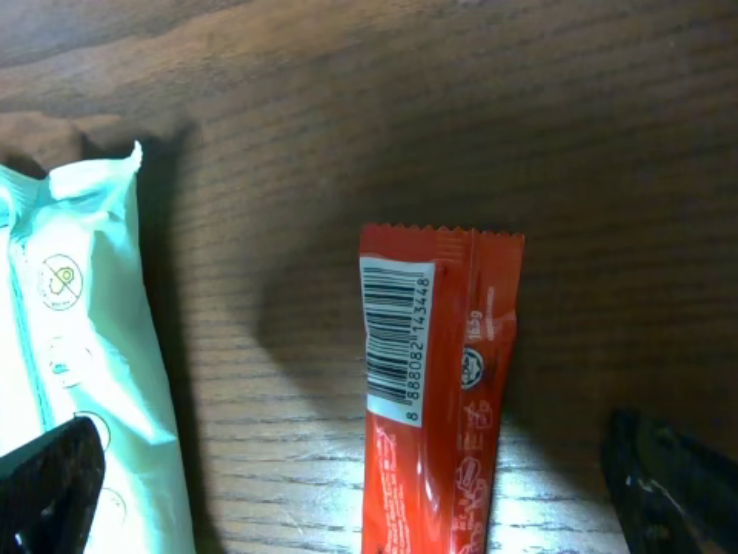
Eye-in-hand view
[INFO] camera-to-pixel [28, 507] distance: 7 centimetres
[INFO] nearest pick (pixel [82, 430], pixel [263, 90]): Pixel [82, 430]
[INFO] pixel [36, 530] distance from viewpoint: 8 centimetres
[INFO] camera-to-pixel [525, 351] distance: 10 centimetres
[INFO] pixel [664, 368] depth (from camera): 10 centimetres
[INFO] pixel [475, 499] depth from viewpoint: 10 centimetres
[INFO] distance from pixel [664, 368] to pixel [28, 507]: 11 centimetres
